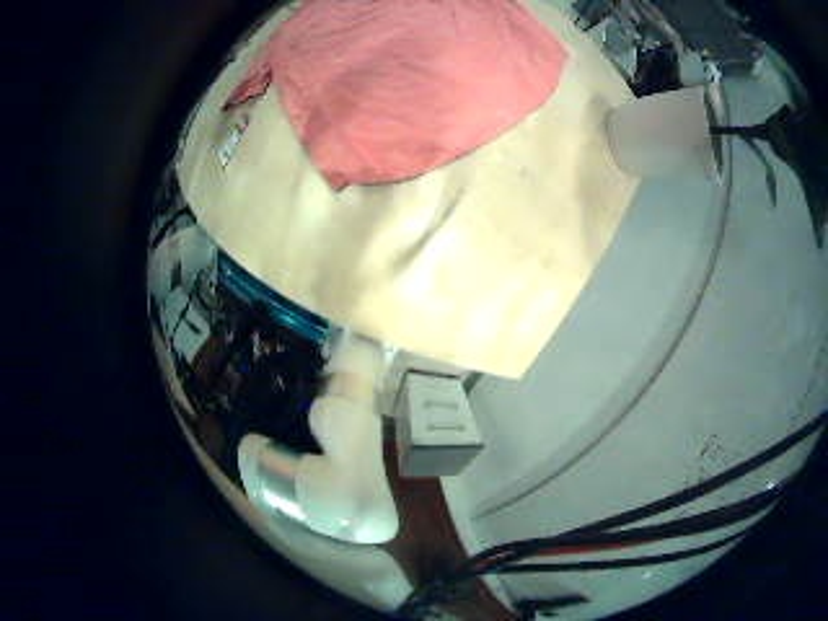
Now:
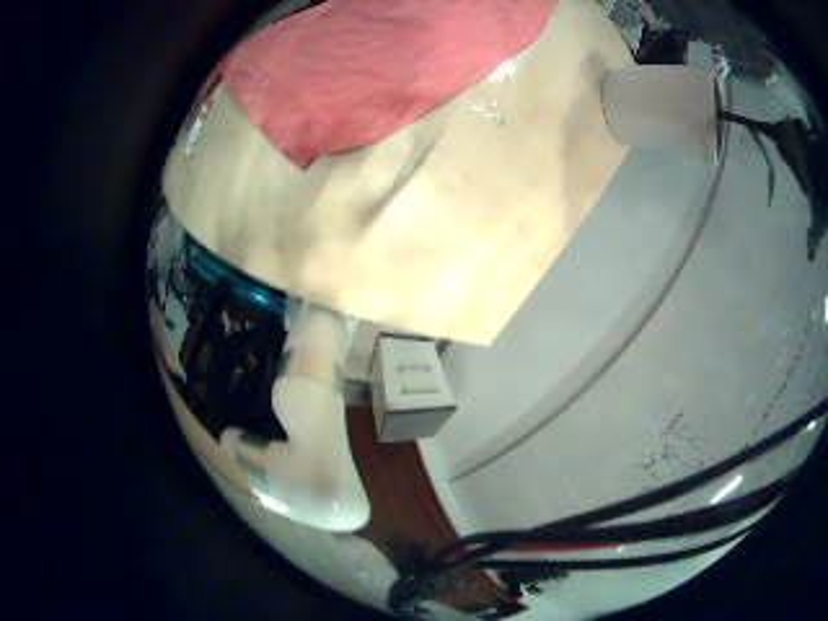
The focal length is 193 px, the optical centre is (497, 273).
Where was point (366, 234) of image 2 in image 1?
[404, 268]
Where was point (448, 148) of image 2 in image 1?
[479, 197]
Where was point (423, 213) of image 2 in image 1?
[458, 254]
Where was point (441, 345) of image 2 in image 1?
[468, 383]
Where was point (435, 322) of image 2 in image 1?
[470, 355]
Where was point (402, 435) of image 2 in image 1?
[425, 472]
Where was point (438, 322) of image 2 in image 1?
[473, 355]
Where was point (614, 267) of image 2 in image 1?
[640, 295]
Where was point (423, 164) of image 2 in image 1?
[457, 211]
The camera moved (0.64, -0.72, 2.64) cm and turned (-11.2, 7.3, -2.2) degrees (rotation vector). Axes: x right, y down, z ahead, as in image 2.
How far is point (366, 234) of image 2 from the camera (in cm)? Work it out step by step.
Match in image 1: (404, 268)
Lens distortion: too large to triangulate
Estimated depth ≈ 21.6 cm
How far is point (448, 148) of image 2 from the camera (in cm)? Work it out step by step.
Match in image 1: (479, 197)
Lens distortion: too large to triangulate
Estimated depth ≈ 21.2 cm
